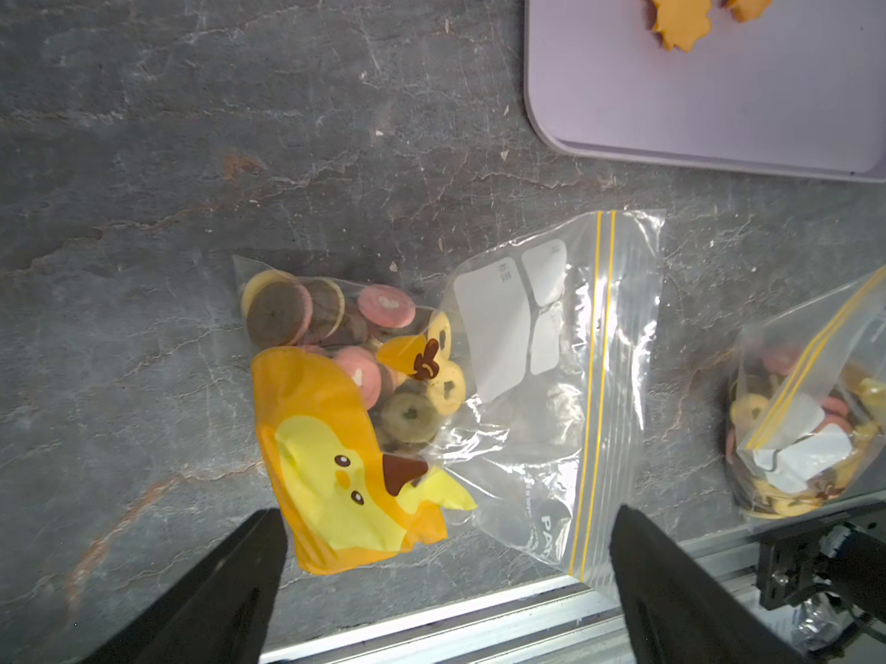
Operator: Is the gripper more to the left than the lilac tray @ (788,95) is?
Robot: Yes
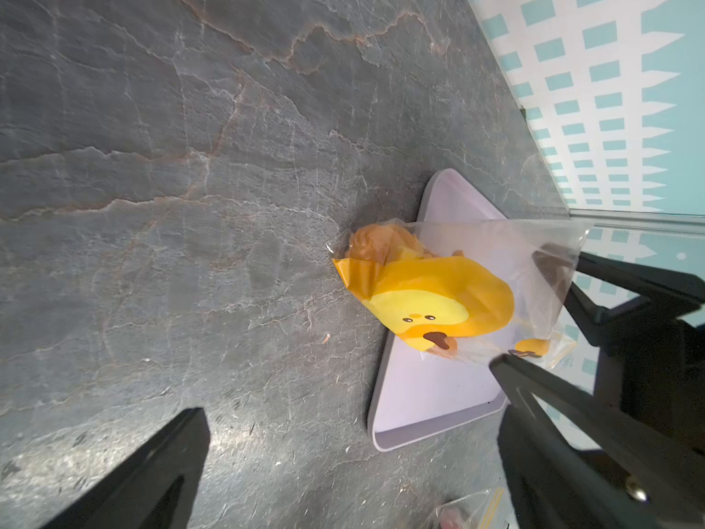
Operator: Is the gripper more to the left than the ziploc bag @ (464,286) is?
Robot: Yes
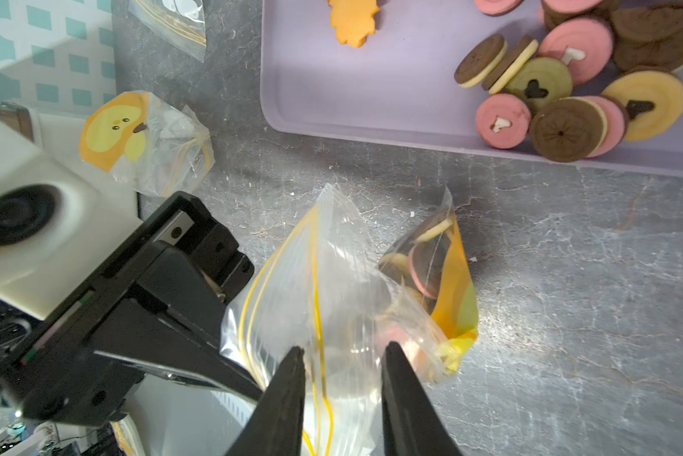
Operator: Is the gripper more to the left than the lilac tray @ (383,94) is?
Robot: Yes
